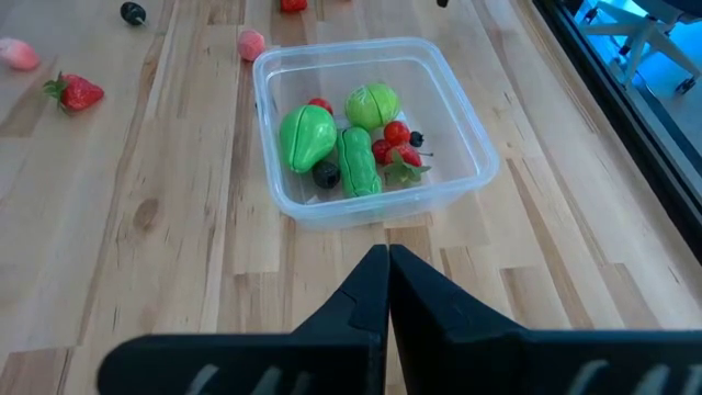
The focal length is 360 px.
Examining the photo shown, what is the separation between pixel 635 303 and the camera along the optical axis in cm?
29.4

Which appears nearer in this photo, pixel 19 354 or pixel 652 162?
pixel 19 354

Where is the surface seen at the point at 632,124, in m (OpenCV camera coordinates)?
(0.300, -0.082, 0.385)

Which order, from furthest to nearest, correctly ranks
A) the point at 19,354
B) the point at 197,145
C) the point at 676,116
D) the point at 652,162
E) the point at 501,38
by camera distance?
the point at 676,116 > the point at 501,38 > the point at 652,162 > the point at 197,145 > the point at 19,354

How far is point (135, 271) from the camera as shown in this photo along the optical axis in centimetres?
27.1

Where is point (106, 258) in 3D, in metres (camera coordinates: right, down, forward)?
(-0.195, 0.046, 0.274)

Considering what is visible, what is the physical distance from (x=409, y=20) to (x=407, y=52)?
163 millimetres

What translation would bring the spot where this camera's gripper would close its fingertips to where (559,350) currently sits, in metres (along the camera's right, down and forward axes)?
(0.009, -0.004, -0.075)

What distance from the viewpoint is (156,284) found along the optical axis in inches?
10.53

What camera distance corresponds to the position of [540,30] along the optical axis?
48.7cm

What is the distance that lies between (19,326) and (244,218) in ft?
0.544

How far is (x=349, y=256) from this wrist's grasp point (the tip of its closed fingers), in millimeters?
187

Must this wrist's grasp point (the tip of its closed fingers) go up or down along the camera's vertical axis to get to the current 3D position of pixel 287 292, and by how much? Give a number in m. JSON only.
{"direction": "down", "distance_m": 0.053}

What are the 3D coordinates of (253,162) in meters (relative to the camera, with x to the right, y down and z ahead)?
(-0.096, -0.034, 0.331)

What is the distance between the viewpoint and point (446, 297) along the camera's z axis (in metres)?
0.071

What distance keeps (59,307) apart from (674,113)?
8.545ft

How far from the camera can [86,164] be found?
1.033 feet

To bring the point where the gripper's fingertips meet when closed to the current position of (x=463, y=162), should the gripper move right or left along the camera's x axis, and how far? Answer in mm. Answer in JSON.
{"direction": "right", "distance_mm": 79}

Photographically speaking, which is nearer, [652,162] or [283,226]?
[283,226]

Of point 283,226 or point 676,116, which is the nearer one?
point 283,226

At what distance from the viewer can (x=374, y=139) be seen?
1.151 ft

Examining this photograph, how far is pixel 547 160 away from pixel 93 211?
0.424 metres

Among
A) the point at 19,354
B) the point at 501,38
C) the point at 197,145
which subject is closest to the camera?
the point at 19,354

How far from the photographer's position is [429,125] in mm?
352

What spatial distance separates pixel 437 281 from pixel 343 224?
0.224 m

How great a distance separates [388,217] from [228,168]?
0.153 metres

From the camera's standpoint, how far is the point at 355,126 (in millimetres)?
342
